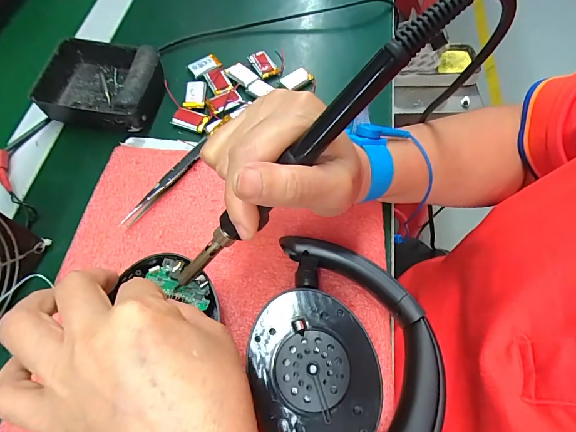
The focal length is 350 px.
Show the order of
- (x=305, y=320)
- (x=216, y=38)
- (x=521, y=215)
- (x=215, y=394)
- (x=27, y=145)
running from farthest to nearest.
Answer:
(x=216, y=38) → (x=27, y=145) → (x=521, y=215) → (x=305, y=320) → (x=215, y=394)

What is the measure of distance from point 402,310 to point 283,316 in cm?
7.4

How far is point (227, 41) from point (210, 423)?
0.373 meters

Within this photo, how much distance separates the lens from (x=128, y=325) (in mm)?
142

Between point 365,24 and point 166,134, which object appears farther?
point 365,24

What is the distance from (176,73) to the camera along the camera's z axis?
0.351 m

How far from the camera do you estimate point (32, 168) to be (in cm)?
29.9

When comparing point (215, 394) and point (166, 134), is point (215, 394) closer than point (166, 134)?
Yes

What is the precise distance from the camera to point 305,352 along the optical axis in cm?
19.9

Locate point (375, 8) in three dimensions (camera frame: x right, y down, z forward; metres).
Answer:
(0.100, -0.236, 0.399)

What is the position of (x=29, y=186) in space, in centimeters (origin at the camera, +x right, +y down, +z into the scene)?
(-21.5, -2.5, 29.1)

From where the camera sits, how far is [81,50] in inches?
13.19

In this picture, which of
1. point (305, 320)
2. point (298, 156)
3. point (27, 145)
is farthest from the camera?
point (27, 145)

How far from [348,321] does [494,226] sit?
133 millimetres

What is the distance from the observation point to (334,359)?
19.7 centimetres

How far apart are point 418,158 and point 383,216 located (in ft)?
0.169

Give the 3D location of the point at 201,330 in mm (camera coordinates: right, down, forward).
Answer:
(-40, 53, 161)

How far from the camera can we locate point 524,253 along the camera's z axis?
20.6 centimetres

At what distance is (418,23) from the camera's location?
0.138 metres

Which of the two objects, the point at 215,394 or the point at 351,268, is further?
the point at 351,268

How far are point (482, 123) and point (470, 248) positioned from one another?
0.328ft

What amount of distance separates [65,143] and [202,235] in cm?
16.1

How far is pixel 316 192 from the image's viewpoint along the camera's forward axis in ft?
0.537
